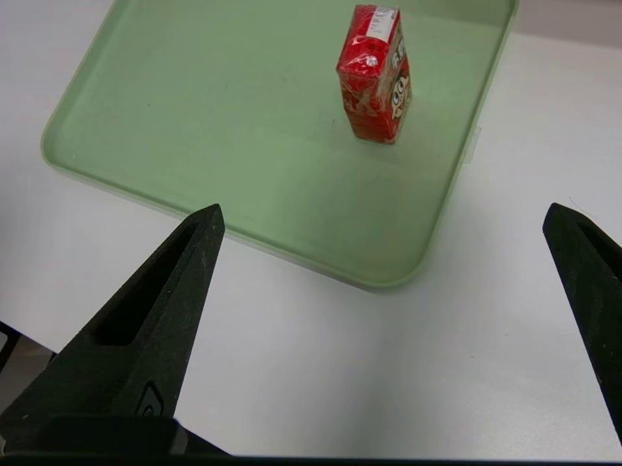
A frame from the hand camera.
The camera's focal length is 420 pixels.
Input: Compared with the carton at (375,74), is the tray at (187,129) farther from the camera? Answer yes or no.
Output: yes
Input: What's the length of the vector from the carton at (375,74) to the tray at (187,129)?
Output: approximately 0.206 metres
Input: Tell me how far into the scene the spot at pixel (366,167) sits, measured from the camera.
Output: approximately 0.320 metres
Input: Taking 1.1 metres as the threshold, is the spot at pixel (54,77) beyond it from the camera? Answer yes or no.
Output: no
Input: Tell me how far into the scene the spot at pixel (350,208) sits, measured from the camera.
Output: approximately 0.315 metres
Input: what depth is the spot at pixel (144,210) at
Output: approximately 0.376 metres
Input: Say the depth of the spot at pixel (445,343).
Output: approximately 0.270 metres
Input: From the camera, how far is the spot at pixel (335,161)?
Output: approximately 0.329 metres
